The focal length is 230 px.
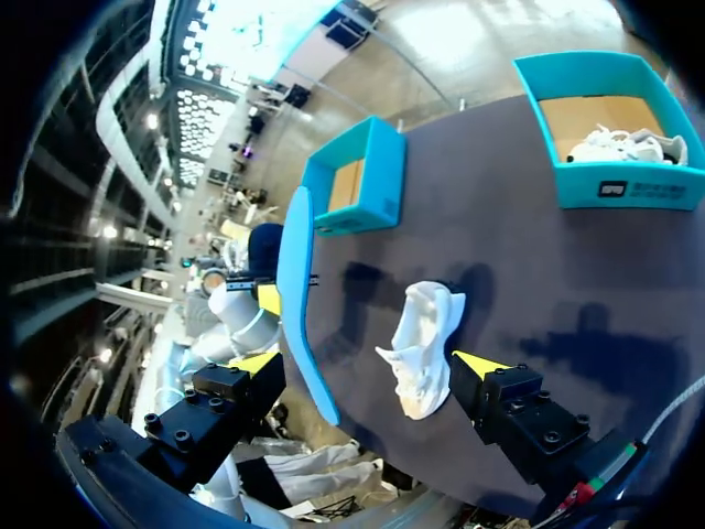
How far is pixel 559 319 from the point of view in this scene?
0.290 meters

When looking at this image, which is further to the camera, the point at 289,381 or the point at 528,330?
the point at 289,381

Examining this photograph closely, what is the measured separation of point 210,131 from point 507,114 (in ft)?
25.029

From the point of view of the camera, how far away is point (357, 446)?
145.6cm

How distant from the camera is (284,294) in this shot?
218 mm

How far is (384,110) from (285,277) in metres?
2.611

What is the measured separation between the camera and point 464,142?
1.590 feet

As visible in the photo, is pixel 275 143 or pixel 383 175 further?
pixel 275 143

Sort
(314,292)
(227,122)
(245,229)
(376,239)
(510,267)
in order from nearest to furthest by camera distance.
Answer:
1. (510,267)
2. (376,239)
3. (314,292)
4. (245,229)
5. (227,122)

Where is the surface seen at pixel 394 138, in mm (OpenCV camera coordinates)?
(79, -389, 599)

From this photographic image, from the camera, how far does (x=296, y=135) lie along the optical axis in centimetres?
410.7

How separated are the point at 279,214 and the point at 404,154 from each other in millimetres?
3506

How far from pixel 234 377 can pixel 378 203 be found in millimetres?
531

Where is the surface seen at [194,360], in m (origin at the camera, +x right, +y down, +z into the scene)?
(-0.502, 0.260, 0.495)

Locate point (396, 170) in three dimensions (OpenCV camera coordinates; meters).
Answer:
(0.078, -0.281, 0.601)

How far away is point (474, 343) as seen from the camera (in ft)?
1.318

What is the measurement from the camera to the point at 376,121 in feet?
1.792

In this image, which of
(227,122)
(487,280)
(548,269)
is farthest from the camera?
(227,122)

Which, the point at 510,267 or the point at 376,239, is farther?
the point at 376,239

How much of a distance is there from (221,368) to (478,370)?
0.103 meters

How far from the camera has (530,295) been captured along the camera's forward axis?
33.8 cm

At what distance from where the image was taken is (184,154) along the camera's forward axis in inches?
180.25

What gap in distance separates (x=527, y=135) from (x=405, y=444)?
780 millimetres
